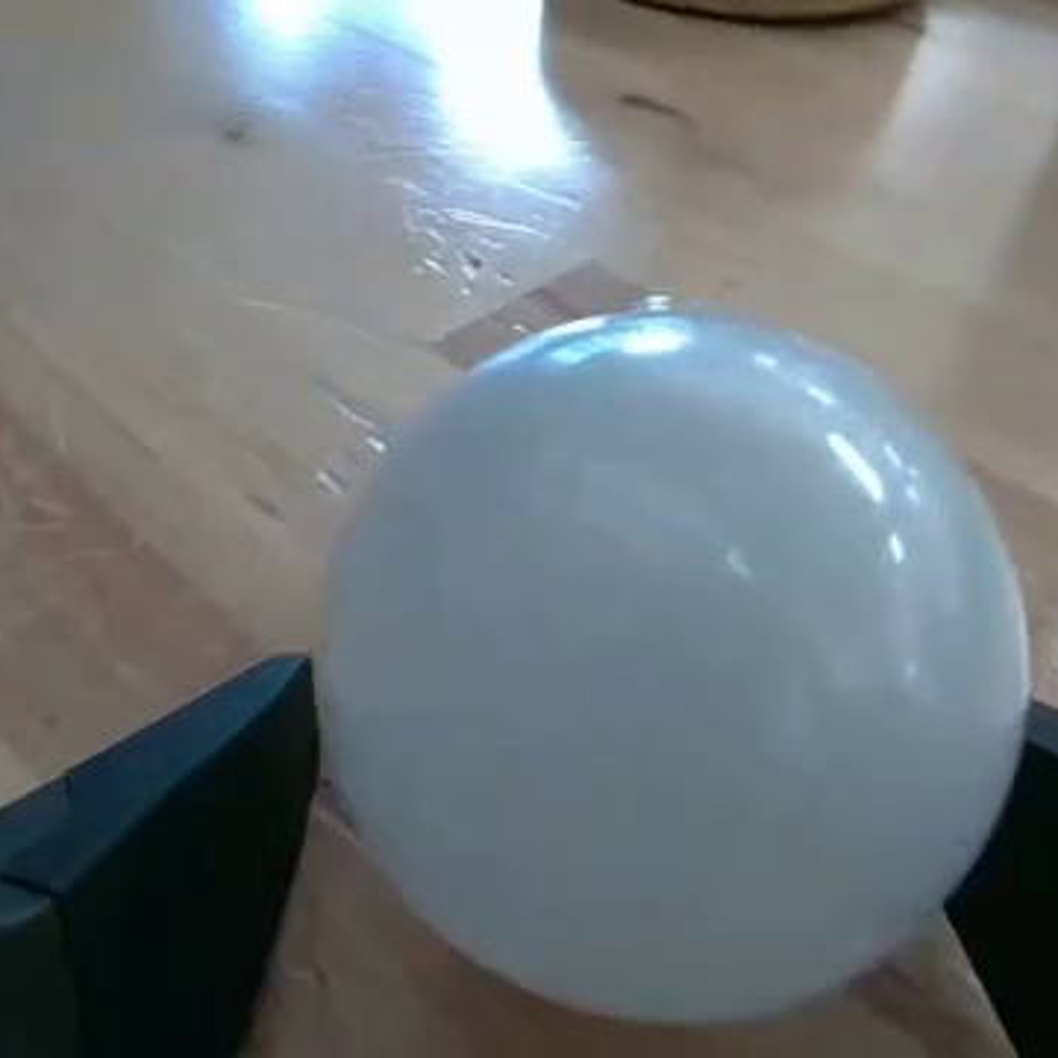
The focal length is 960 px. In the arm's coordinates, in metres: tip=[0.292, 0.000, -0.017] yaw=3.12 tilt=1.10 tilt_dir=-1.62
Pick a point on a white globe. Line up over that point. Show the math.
White globe: at (668, 671)
Where the gripper would land: (606, 695)
Offset right in the picture ≈ -0.001 m
Offset up in the picture ≈ -0.019 m, ignoring height (the point only appears above the landing spot because of the viewpoint)
Picture right, in the arm's axes = (cos(yaw), sin(yaw)) = (cos(3.12), sin(3.12)) = (-1.000, 0.022)
Picture up, in the arm's axes = (-sin(yaw), cos(yaw)) = (-0.022, -1.000)
Move = offset right × picture right + offset up × picture up = -0.001 × (-1.000, 0.022) + (-0.019) × (-0.022, -1.000) = (0.001, 0.019) m
Target = tip + move = (0.292, 0.000) + (0.001, 0.019) = (0.293, 0.019) m
Distance to move = √(0.001² + 0.019²) = 0.019 m
Lined up before moving (within 0.02 m)? 0.019 < 0.02, so yes
